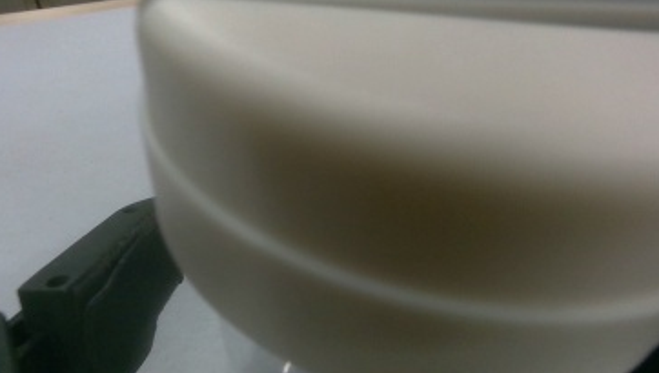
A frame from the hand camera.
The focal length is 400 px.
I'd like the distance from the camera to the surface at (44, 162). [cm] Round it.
20 cm.
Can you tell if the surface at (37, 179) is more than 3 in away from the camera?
Yes.
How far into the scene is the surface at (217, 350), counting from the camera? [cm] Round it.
13 cm.
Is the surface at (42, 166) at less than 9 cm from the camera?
No.
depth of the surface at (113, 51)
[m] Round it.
0.30 m.
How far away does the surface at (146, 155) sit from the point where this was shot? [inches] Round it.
8 in.
